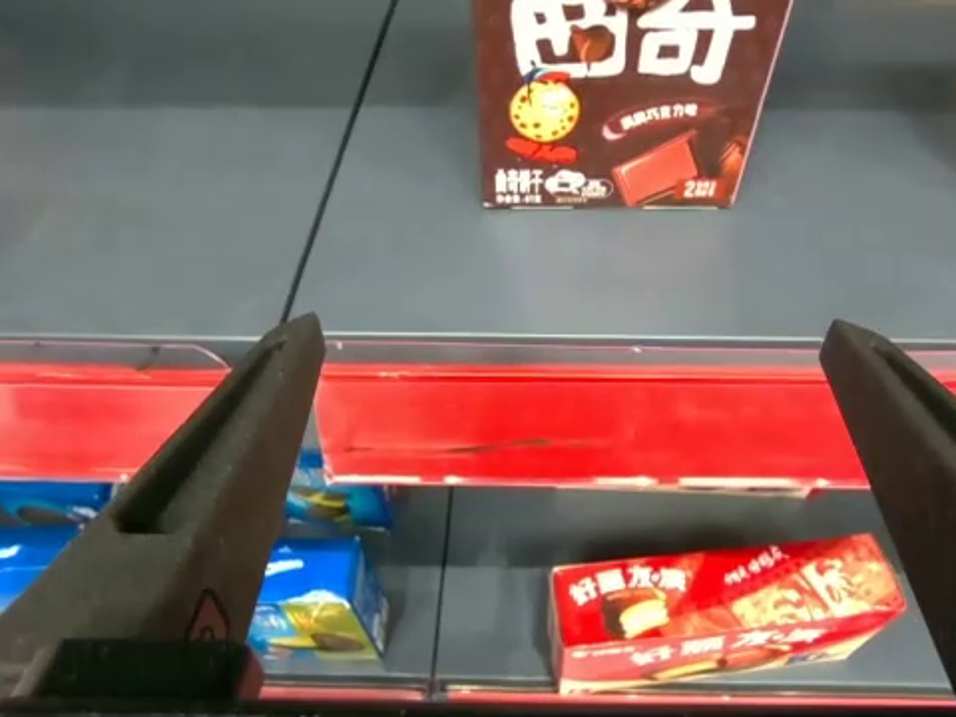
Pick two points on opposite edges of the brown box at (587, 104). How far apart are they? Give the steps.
True size ≈ 8.9 cm
Edges: (480, 104), (761, 104)
Apparent size = 761 - 480 = 281 px
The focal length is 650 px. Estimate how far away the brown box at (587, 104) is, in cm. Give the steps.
Distance = focal length * true size / apparent size = 650 * 8.9 / 281 = 20.6 cm
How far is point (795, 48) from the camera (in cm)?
31.6
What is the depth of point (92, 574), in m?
0.069
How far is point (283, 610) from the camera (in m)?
0.445
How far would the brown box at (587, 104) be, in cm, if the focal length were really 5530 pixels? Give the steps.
Distance = focal length * true size / apparent size = 5530 * 8.9 / 281 = 175.1 cm
